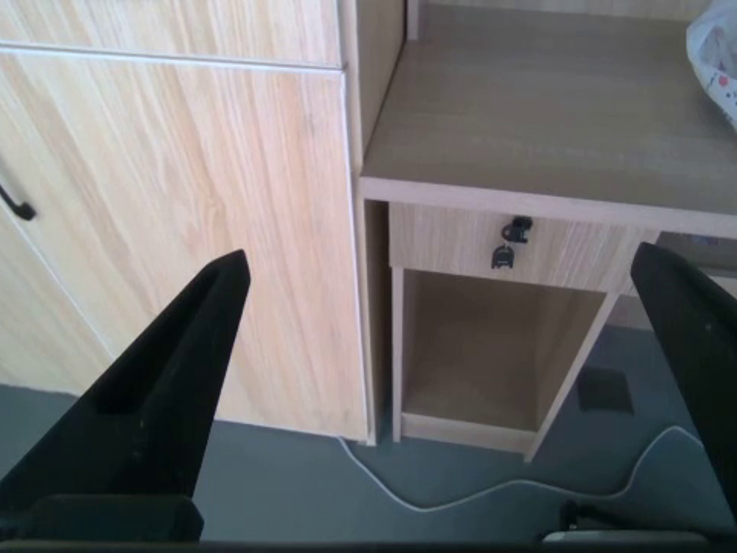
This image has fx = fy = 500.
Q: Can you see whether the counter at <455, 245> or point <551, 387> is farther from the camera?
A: point <551, 387>
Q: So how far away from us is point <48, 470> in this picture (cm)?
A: about 7.3 centimeters
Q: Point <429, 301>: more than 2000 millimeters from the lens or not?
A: nope
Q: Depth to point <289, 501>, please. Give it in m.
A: about 0.973 meters
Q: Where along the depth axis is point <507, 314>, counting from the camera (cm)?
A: about 109.3 centimeters
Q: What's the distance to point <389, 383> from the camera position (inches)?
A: about 38.7 inches
